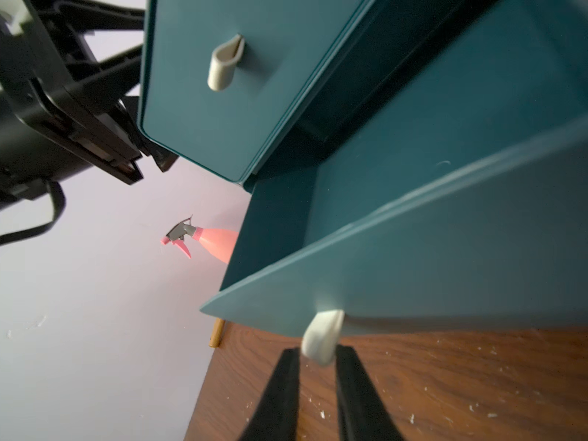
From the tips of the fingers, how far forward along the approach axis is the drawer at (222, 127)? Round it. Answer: 0.10 metres from the fingertips.
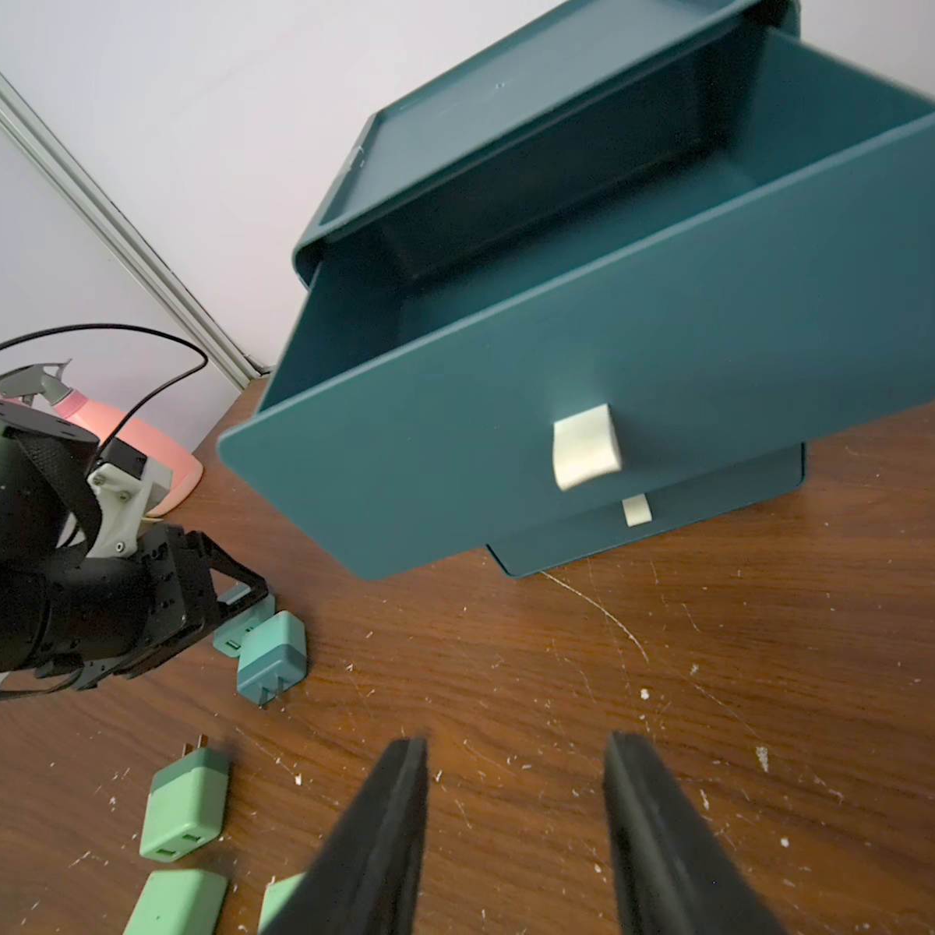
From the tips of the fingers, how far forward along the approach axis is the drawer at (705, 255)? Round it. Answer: 0.06 metres from the fingertips.
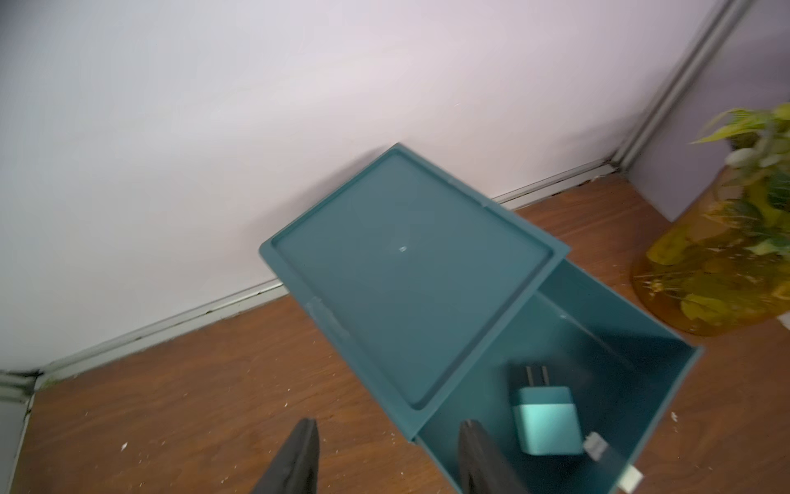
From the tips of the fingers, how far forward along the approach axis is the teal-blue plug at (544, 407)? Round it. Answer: 0.09 metres from the fingertips.
